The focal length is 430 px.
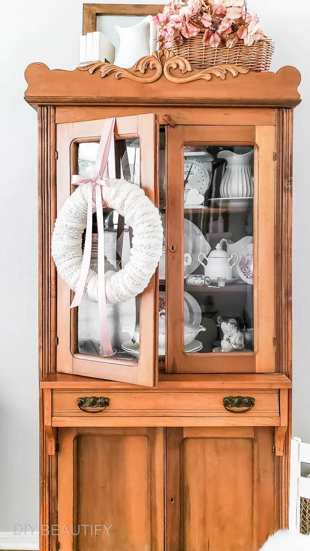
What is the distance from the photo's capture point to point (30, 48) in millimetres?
1865

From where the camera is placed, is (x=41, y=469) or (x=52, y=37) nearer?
(x=41, y=469)

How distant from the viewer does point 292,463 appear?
128 cm

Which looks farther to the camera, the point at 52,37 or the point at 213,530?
the point at 52,37

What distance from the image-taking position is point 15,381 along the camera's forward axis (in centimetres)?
193

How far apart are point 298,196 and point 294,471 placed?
1.13 meters

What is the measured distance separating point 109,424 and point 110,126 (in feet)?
3.17

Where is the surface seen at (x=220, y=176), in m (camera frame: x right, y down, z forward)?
(0.23, -0.35, 1.52)

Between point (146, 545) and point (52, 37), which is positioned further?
point (52, 37)

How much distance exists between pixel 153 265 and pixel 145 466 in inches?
28.2

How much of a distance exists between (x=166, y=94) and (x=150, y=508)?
4.61ft

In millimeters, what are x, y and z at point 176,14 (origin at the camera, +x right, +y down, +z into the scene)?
(70, -838, 1383)

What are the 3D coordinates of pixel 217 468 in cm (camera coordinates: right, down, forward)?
(22, 67, 149)

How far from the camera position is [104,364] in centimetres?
143

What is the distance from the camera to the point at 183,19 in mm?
1372

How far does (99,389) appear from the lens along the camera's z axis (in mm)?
1424

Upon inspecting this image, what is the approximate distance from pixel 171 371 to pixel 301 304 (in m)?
0.75

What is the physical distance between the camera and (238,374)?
149 cm

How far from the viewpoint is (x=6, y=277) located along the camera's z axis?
192 cm

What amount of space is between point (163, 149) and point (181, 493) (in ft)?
3.91

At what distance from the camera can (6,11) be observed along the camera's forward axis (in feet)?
6.12
